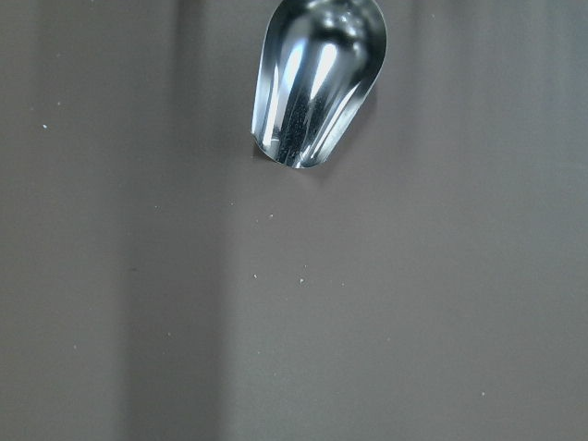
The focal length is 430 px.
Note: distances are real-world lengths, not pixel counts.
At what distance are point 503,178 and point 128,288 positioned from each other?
0.344 metres

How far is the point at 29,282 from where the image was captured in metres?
0.375

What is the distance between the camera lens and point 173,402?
1.237 feet

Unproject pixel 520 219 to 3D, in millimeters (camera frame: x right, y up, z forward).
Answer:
(200, 1, 377)

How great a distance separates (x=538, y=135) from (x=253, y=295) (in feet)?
0.948

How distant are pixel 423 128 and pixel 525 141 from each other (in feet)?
0.299

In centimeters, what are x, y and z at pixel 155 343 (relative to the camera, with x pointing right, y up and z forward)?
(-12.1, -10.8, 37.6)

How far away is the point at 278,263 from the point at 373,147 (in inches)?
5.22

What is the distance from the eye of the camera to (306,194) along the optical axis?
1.234 ft

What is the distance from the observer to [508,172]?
1.237 feet

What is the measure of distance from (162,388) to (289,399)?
113 millimetres

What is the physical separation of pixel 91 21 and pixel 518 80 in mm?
379

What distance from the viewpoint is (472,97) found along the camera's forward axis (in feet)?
1.234

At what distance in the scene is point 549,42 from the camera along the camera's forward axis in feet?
1.234

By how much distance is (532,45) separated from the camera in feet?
1.233

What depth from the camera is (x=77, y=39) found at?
37.3cm

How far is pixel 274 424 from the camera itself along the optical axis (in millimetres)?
378

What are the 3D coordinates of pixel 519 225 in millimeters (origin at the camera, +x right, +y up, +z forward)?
(199, -4, 378)
